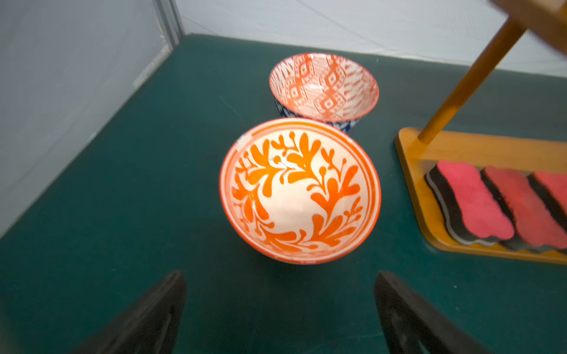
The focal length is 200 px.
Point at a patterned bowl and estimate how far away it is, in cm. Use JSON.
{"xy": [300, 183], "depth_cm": 18.9}
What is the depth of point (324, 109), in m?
0.259
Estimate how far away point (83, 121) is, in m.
0.262
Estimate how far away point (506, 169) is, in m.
0.191
